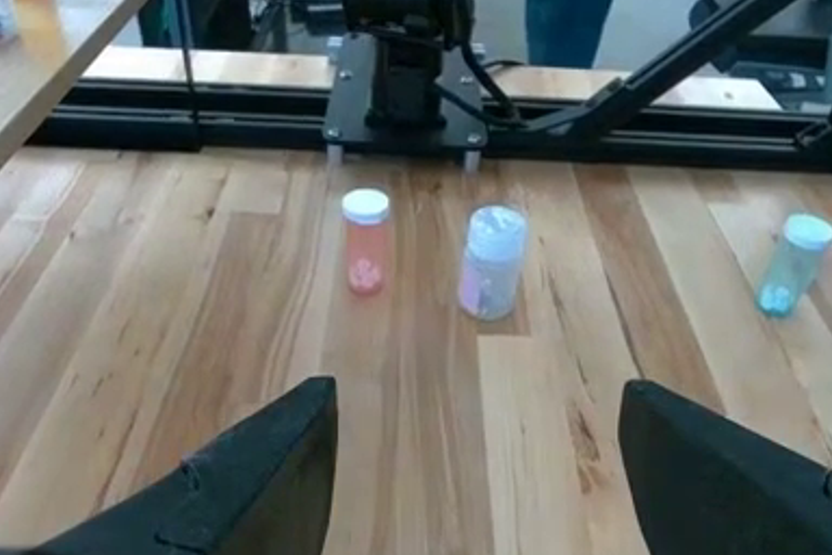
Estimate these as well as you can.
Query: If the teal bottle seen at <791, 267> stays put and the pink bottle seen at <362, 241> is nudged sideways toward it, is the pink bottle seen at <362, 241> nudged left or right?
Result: Right.
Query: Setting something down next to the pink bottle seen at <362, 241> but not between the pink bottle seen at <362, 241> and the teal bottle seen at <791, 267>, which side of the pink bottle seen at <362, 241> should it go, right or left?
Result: Left.
